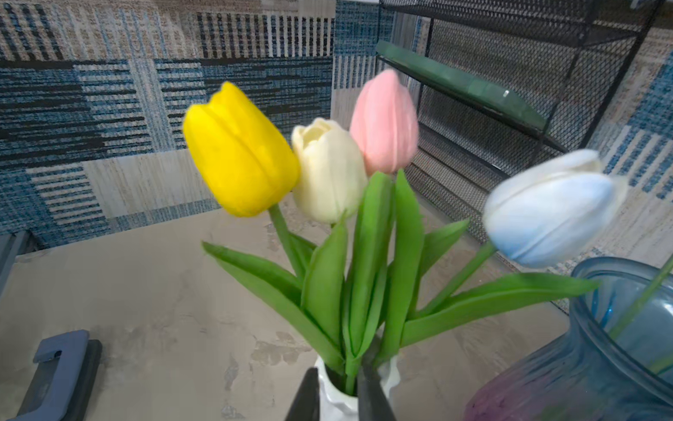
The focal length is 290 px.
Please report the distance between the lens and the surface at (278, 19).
The surface at (278, 19) sits about 52.8 cm away.
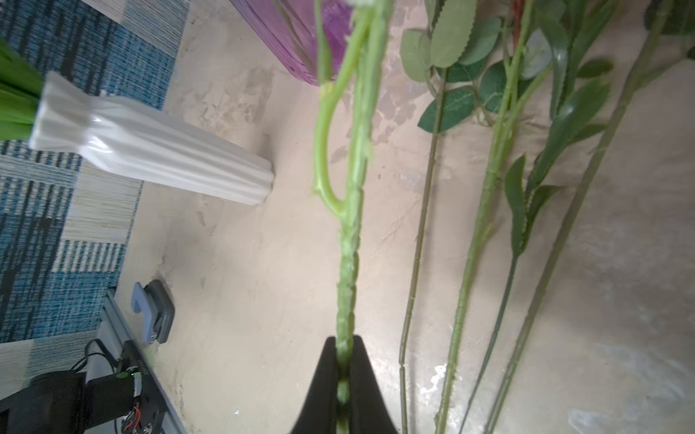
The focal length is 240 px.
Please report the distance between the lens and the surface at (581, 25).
The surface at (581, 25) sits about 13.2 cm away.
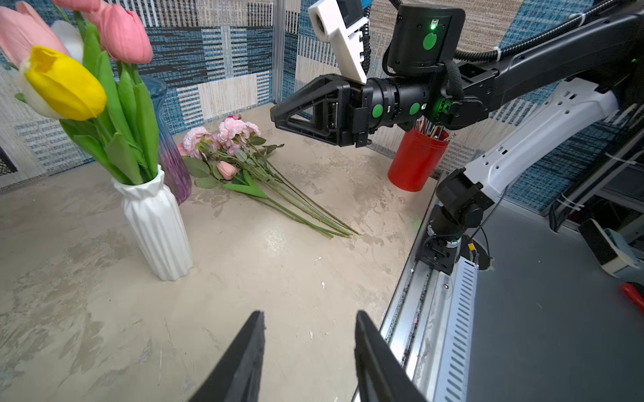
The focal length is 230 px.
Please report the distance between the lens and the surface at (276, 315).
The surface at (276, 315) sits about 35.0 cm away.
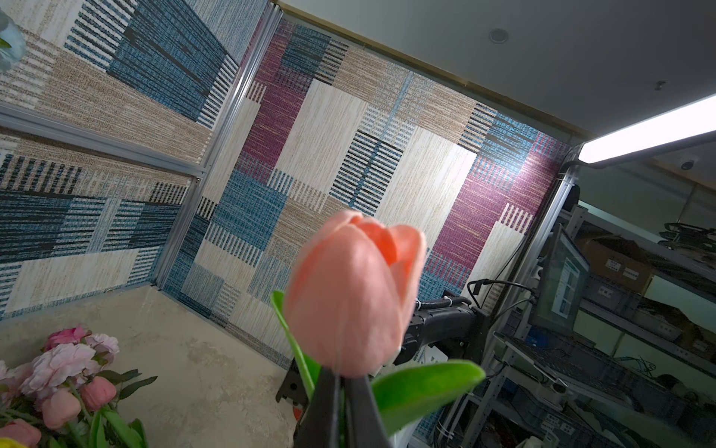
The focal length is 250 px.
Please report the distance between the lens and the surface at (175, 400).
The surface at (175, 400) sits about 52.2 cm away.
